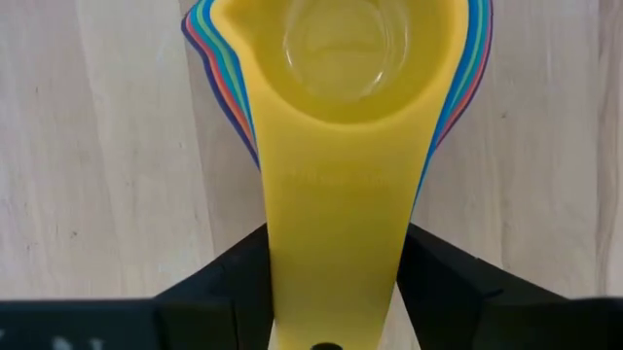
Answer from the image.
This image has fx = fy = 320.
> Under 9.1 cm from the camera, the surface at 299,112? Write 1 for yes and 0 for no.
1
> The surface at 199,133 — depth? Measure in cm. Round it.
15
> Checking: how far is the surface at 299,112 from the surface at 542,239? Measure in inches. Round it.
6
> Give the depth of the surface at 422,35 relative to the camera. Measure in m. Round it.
0.07
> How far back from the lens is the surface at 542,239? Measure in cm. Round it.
15
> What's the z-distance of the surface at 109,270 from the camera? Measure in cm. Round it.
16
